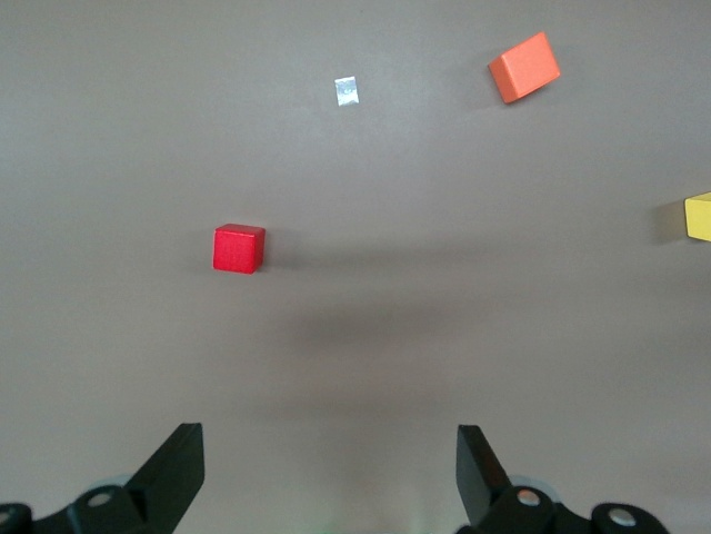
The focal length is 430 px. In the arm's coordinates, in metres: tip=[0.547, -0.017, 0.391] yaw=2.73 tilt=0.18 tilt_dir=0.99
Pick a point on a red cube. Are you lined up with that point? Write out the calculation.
Red cube: pixel (240, 247)
Spot straight below the gripper: (360, 237)
Error right in the picture ~ -0.140 m
Error up in the picture ~ -0.001 m
Picture right, in the arm's axes = (cos(yaw), sin(yaw)) = (cos(2.73), sin(2.73)) = (-0.916, 0.400)
Picture up, in the arm's axes = (-sin(yaw), cos(yaw)) = (-0.400, -0.916)
Move = error right * picture right + error up * picture up = -0.140 * (-0.916, 0.400) + (-0.001) * (-0.400, -0.916) = (0.129, -0.055) m
Target = tip + move = (0.547, -0.017) + (0.129, -0.055) = (0.676, -0.072) m
Distance to move = sqrt(0.129**2 + (-0.055)**2) = 0.140 m
Lined up (within 0.02 m)? 0.140 >= 0.02, so no
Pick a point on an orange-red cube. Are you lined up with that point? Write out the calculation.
Orange-red cube: pixel (524, 67)
Spot straight below the gripper: (360, 237)
Error right in the picture ~ 0.178 m
Error up in the picture ~ 0.187 m
Picture right, in the arm's axes = (cos(yaw), sin(yaw)) = (cos(2.73), sin(2.73)) = (-0.916, 0.400)
Picture up, in the arm's axes = (-sin(yaw), cos(yaw)) = (-0.400, -0.916)
Move = error right * picture right + error up * picture up = 0.178 * (-0.916, 0.400) + 0.187 * (-0.400, -0.916) = (-0.238, -0.100) m
Target = tip + move = (0.547, -0.017) + (-0.238, -0.100) = (0.309, -0.117) m
Distance to move = sqrt((-0.238)**2 + (-0.100)**2) = 0.258 m
Lined up (within 0.02 m)? 0.258 >= 0.02, so no
